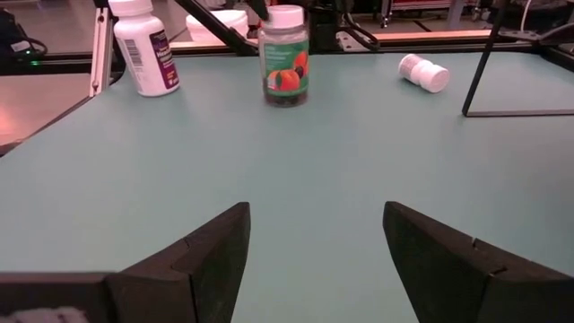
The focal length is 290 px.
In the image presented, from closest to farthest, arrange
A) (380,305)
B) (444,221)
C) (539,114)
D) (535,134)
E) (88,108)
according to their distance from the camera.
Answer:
(380,305), (444,221), (535,134), (539,114), (88,108)

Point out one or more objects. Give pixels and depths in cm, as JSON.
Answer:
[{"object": "white-capped gummy bottle", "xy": [284, 54], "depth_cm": 33.6}]

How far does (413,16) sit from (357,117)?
4334mm

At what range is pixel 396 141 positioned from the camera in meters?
0.31

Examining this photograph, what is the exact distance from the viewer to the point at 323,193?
0.840 ft

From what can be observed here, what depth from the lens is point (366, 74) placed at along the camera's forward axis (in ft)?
1.50

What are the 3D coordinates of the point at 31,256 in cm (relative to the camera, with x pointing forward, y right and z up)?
(21.7, -19.2, -6.9)

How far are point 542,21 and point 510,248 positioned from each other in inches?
124.68

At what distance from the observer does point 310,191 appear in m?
0.26

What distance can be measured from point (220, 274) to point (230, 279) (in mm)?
11

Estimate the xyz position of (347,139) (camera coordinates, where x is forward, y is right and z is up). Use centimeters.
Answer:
(32.0, 6.6, 2.7)

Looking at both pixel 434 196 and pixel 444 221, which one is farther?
pixel 434 196

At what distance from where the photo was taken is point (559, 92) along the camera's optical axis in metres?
0.38

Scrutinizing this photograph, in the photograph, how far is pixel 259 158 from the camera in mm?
301

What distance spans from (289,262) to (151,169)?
0.18m

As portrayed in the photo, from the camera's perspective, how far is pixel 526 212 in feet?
0.75

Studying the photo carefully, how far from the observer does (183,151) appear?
0.32 m

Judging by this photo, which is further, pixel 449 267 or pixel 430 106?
pixel 430 106
